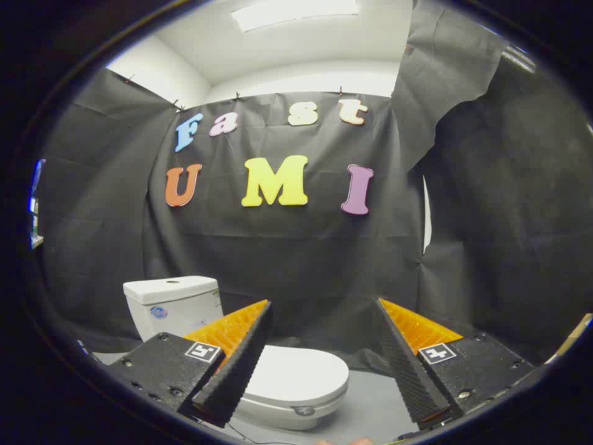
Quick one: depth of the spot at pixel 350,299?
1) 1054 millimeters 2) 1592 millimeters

1)

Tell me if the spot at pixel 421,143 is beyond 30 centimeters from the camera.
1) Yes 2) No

1)

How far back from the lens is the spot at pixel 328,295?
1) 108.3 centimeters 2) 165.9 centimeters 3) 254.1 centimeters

1)

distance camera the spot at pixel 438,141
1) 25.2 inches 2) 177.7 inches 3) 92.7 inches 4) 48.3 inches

1)

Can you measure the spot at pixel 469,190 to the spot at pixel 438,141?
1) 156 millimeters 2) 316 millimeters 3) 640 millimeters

2)

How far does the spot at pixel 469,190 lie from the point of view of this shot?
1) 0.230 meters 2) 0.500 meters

2)

